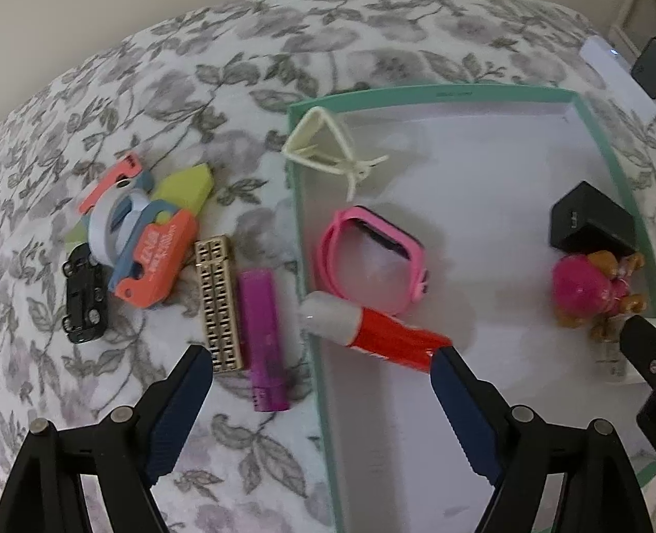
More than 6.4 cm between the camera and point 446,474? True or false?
True.
